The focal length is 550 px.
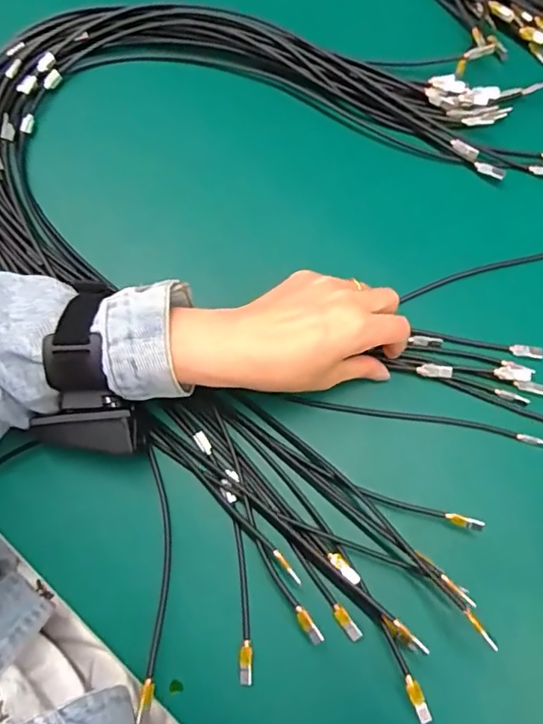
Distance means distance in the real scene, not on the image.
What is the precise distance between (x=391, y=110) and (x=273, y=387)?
0.908 ft

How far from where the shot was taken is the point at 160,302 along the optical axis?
1.118ft

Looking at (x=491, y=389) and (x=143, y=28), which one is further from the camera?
(x=143, y=28)

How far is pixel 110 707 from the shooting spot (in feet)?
1.001

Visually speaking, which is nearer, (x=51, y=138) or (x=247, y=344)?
(x=247, y=344)

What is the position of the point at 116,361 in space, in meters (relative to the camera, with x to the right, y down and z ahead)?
(-0.090, 0.000, 0.332)

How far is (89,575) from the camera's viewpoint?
42.7cm

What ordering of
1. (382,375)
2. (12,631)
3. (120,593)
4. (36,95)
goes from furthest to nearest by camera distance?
(36,95) → (120,593) → (382,375) → (12,631)

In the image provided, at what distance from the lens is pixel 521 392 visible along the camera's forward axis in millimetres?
384

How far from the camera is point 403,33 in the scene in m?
0.721

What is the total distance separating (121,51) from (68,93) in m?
0.060

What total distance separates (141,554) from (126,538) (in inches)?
0.71

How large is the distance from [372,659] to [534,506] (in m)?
0.153

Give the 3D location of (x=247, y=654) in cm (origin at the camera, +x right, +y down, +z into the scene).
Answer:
(-1.4, 18.3, 34.2)

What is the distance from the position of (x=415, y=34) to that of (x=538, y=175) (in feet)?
1.285

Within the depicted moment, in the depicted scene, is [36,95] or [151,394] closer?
[151,394]

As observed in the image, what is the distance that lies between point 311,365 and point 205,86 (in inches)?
12.31

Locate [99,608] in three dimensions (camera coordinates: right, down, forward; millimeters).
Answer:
(-128, 186, 422)

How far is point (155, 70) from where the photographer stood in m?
0.503

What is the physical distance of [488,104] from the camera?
456 millimetres

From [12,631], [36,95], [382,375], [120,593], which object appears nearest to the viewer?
[12,631]

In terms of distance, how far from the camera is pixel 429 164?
1.515 ft

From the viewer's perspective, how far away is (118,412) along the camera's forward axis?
35.2cm
